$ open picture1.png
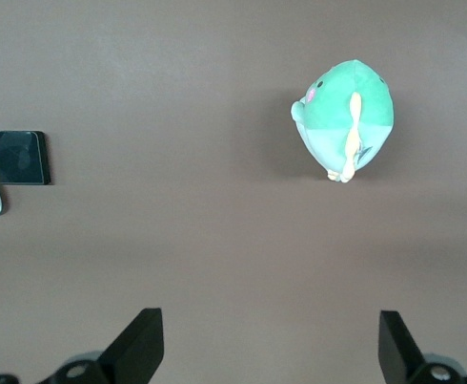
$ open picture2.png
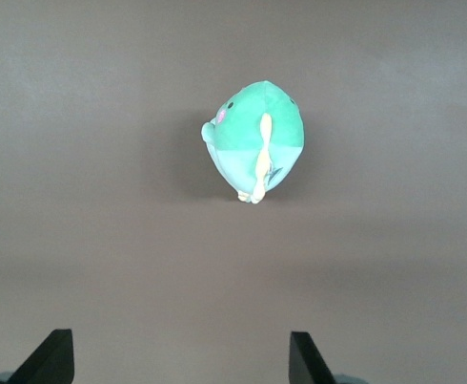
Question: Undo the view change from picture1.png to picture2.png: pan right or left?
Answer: left

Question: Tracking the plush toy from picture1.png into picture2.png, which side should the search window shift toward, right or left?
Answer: left

